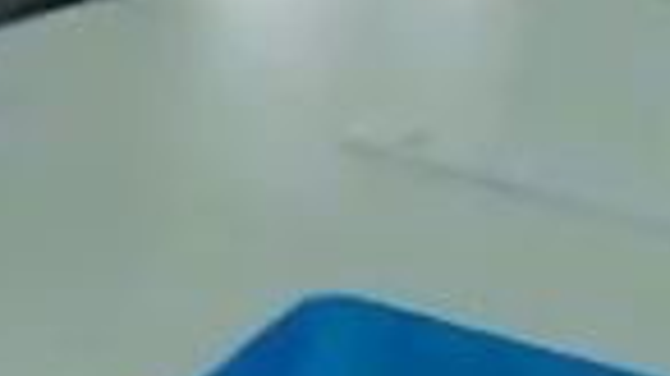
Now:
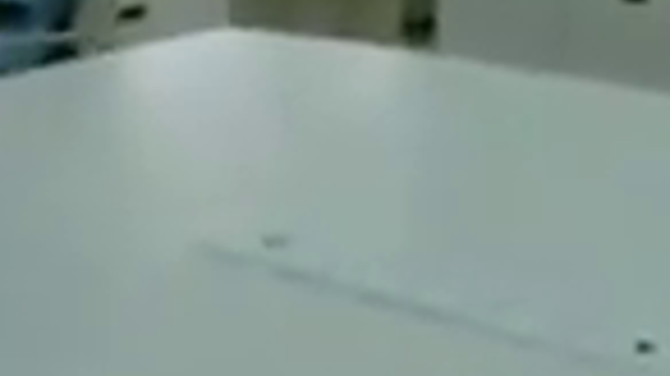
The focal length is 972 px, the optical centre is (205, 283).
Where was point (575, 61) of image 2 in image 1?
out of view
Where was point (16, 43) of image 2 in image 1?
out of view
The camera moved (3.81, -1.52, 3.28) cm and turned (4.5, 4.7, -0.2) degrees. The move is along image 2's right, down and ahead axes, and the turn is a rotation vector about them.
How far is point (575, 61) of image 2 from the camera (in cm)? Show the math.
Same point in image 1: out of view, so can't triangulate
Depth ≈ 242.4 cm
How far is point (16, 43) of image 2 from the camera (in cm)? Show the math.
Same point in image 1: out of view, so can't triangulate
Depth ≈ 211.4 cm
